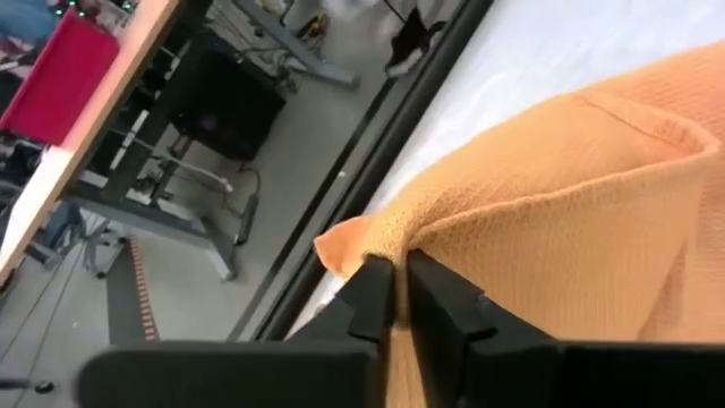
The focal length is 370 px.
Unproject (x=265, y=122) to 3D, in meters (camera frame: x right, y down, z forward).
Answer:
(-0.606, -0.513, 2.226)

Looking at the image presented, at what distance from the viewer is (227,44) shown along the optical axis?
2.11 meters

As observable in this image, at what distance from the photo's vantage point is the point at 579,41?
0.27 metres

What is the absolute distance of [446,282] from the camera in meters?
0.08

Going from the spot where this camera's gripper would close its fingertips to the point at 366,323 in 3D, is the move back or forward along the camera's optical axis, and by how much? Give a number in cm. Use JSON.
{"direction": "back", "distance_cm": 4.6}

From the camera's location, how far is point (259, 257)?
1841 millimetres

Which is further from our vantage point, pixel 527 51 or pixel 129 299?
pixel 129 299

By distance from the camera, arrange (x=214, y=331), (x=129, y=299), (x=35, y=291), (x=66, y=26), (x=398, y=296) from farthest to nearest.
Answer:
(x=35, y=291) → (x=129, y=299) → (x=214, y=331) → (x=66, y=26) → (x=398, y=296)

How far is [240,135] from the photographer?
2.16m

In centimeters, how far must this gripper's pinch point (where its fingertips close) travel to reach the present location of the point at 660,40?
24.8

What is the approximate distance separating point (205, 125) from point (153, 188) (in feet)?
2.37

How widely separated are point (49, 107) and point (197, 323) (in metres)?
1.22

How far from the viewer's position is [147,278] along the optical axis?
2.56 meters

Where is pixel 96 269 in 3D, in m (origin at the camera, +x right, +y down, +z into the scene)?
(-2.318, 0.532, 3.133)

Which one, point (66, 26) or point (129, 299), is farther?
point (129, 299)

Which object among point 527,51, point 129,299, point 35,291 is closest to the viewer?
point 527,51

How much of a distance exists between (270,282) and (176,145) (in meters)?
1.22

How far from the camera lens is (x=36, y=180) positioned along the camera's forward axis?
1.62 metres

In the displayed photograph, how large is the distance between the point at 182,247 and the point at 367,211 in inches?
94.64

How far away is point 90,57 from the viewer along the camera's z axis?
5.079ft

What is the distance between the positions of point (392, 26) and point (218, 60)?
0.96 meters

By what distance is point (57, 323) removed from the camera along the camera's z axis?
3.31 m

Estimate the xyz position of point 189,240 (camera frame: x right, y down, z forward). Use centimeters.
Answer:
(-98.0, 18.6, 203.7)

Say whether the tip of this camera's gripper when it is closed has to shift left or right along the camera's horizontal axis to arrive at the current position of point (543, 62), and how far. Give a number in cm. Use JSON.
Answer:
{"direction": "right", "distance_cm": 12.5}

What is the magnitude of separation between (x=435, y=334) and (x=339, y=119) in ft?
6.04

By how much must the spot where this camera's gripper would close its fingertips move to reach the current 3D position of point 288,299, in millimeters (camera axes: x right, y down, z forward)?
(-81, 65, 225)

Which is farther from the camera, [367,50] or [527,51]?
[367,50]
